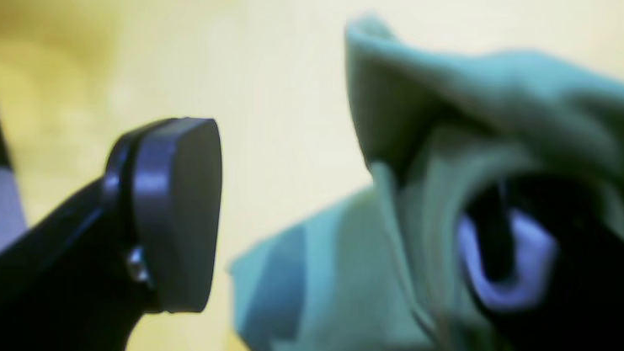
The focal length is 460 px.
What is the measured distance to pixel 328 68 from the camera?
25.0 centimetres

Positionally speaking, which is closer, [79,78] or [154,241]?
[154,241]

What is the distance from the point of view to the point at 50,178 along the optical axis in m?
0.281

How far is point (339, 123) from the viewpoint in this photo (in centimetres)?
24.1

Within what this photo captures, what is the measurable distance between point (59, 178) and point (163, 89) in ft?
0.272

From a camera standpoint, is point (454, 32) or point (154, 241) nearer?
point (154, 241)

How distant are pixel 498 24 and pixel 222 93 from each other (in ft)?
0.496

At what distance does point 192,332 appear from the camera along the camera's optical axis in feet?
0.766

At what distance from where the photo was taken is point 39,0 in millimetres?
318

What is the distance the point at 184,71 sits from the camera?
274mm

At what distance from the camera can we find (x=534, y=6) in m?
0.229

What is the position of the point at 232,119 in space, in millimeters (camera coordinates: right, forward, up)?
(-44, 258, 31)

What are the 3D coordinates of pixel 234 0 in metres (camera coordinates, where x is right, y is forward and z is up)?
(-0.046, 0.276, 0.104)

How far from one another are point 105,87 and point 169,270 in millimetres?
234

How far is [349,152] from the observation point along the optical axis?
23.6 centimetres

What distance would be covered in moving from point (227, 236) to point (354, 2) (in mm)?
145

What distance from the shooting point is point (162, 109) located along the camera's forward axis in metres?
0.271

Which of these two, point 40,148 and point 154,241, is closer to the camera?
point 154,241

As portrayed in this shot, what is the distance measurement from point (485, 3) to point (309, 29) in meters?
0.094

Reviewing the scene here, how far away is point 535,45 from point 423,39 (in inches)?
2.14

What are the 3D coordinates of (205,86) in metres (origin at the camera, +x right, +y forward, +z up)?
(-0.061, 0.268, 0.051)
